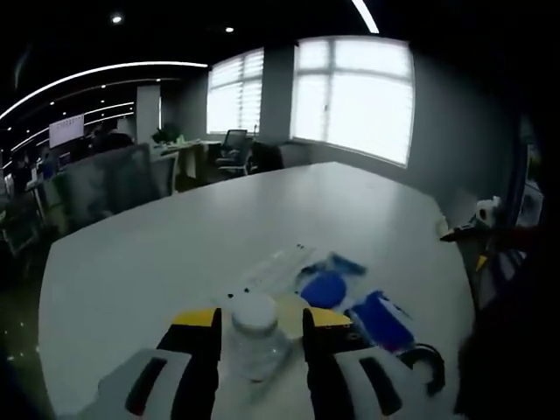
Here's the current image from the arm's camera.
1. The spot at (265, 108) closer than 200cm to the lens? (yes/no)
No.
